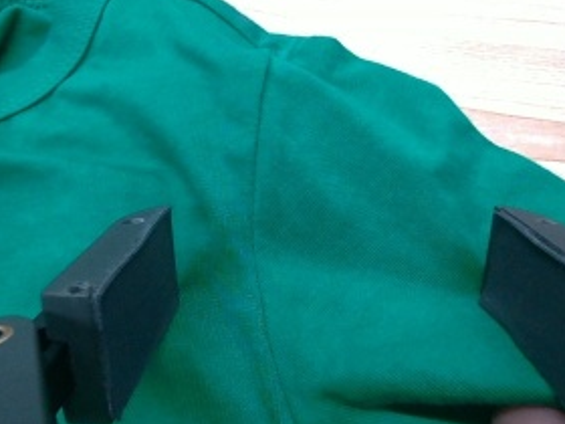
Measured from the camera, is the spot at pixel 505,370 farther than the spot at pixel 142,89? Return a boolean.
false

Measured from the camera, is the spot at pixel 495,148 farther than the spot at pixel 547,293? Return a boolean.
true

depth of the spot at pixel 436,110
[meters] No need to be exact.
0.11 m

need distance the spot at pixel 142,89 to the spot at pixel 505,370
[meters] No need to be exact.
0.10 m

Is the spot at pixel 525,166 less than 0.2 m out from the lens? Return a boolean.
true

